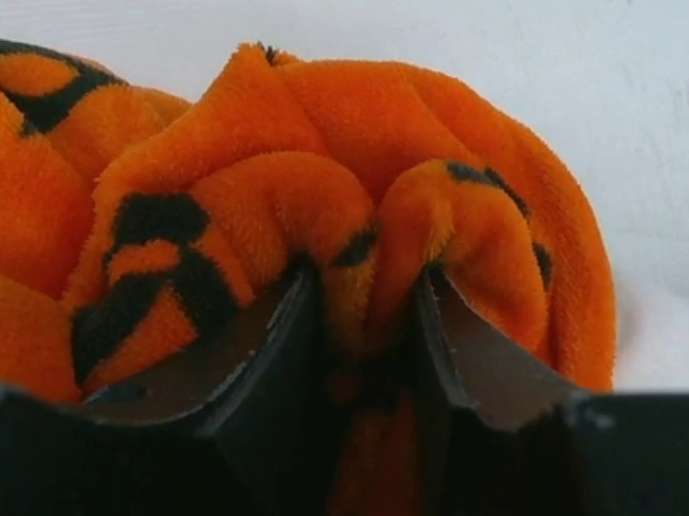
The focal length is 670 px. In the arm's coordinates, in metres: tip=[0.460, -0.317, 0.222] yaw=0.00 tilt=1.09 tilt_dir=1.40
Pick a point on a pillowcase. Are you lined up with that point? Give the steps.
Pillowcase: pixel (363, 168)
Where the gripper would land if lowered straight down: (370, 268)
Error right in the image: about -0.004 m
Error up in the image: about 0.020 m
Image right, in the arm's axes = (cos(yaw), sin(yaw)) = (cos(0.00), sin(0.00)) = (1.000, 0.000)
Image up, in the arm's axes = (-sin(yaw), cos(yaw)) = (0.000, 1.000)
Move = error right * image right + error up * image up = -0.004 * (1.000, 0.000) + 0.020 * (0.000, 1.000) = (-0.004, 0.020) m
New position = tip + move = (0.460, -0.317) + (-0.004, 0.020) = (0.456, -0.297) m
Length of the move = sqrt((-0.004)^2 + 0.020^2) = 0.02040 m
Lined up (within 0.02 m)? 0.02040 >= 0.02, so no
